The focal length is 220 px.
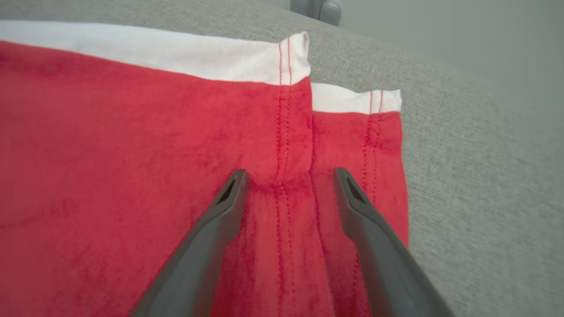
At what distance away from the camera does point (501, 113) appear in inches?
6.60

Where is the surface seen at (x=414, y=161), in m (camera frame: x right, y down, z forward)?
(0.084, 0.002, 0.138)

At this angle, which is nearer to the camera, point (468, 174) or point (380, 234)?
point (380, 234)

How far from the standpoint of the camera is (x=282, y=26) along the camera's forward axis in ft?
0.635

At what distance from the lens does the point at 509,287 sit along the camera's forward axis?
10.8 cm

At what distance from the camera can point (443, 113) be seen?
0.161 m

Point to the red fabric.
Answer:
(109, 154)

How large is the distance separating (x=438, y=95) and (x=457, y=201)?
87mm

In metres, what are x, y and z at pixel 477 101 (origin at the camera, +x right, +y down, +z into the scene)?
(0.157, -0.046, 0.170)

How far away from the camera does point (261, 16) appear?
0.199 m

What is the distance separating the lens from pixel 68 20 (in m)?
0.173

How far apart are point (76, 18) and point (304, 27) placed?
200 mm

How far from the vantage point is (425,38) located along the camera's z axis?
0.383 metres

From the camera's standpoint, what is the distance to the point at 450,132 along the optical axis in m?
0.152

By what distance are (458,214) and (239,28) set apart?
8.39 inches

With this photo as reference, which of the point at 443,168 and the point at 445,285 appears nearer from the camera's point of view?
the point at 445,285

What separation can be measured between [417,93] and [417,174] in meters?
0.072

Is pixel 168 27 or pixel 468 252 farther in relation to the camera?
pixel 168 27
